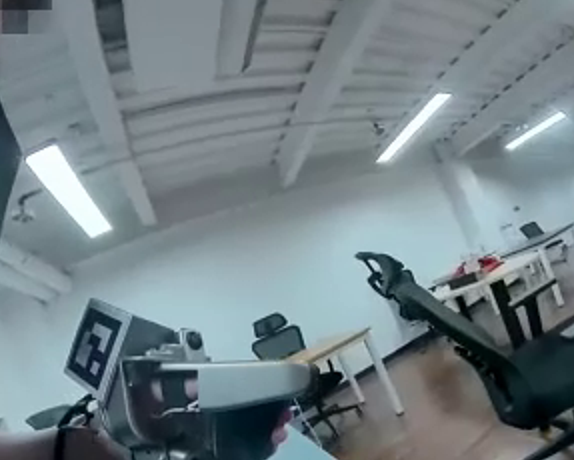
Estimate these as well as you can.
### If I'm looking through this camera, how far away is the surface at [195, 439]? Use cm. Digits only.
17.4

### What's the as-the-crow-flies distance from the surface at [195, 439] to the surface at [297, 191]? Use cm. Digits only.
374.6

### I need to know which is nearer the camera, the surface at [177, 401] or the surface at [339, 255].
surface at [177, 401]

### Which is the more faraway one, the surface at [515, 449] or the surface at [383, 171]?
surface at [383, 171]

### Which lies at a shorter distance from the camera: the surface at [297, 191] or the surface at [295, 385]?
surface at [295, 385]

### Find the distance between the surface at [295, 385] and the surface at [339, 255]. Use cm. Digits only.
355.4

